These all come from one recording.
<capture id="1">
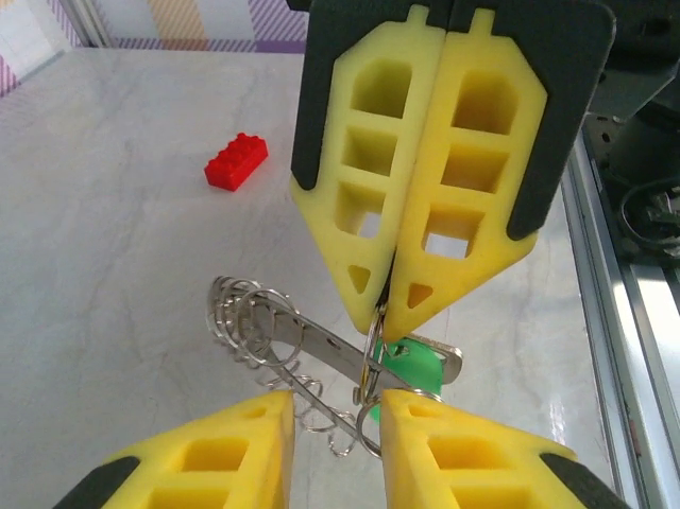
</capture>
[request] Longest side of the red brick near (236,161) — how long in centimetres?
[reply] approx. 6.8 cm
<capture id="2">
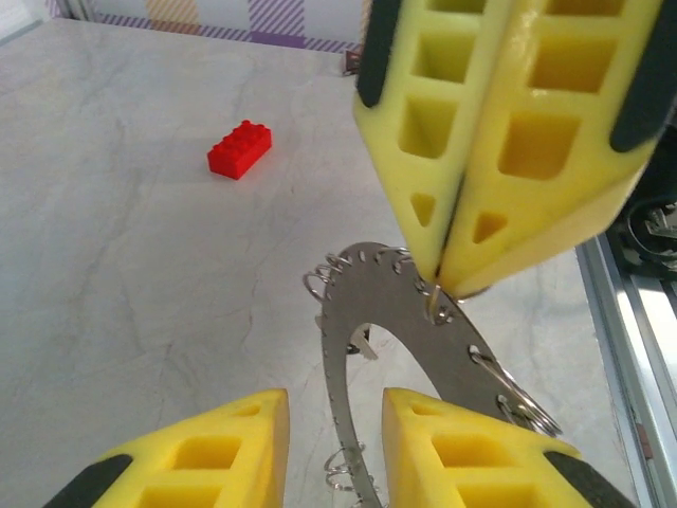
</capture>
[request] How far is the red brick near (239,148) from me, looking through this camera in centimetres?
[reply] approx. 38.1 cm
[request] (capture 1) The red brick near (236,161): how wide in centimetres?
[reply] approx. 3.4 cm
